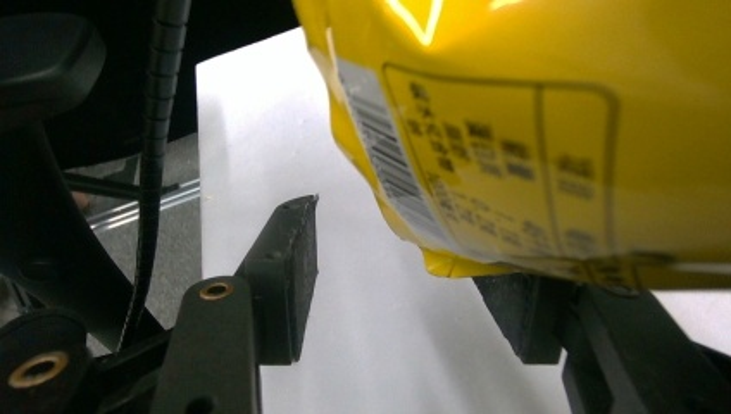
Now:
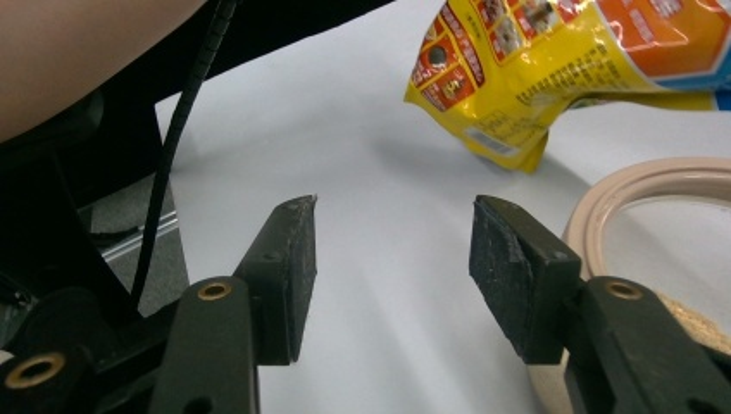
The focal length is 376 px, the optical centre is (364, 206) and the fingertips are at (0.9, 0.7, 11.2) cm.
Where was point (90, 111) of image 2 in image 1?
[77, 69]
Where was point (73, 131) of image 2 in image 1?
[53, 99]
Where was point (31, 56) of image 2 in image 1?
out of view
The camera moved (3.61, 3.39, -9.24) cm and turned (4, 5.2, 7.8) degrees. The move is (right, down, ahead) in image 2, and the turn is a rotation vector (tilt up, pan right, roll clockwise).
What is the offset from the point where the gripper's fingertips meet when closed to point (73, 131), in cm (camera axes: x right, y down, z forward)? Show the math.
Match in image 1: (53, 99)
Lens distortion: small
Corrected for the turn = (53, 99) rotated by (-4, -5.2, -7.8) degrees = (-15, 167)
Disparity in x = -15 - 73 = -88 px
Pixels from centre = -15 - 364 = -379 px
Depth = (focal length × move right - pixels from centre × move ahead) / disparity = (376 × 3.61 - (-379) × (-9.24)) / (-88) = (1357.36 - 3501.96) / (-88) = -2144.6 / (-88) = 24.4 cm
Right of the camera ≈ -19.2 cm
Down from the camera ≈ -4.9 cm
Offset = (right, down, depth) - fingertips = (-19.2, -4.9, 24.4) - (0.9, 0.7, 11.2) = (-20.1, -5.6, 13.2) cm
Between the fingers? no
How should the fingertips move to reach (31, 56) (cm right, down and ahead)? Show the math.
Match in image 1: out of view, so can't triangulate
Depth ≈ 19.9 cm
Right of the camera ≈ -17.8 cm
Down from the camera ≈ -8.0 cm
Offset = (right, down, depth) - fingertips = (-17.8, -8.0, 19.9) - (0.9, 0.7, 11.2) = (-18.7, -8.7, 8.7) cm
Between the fingers? no
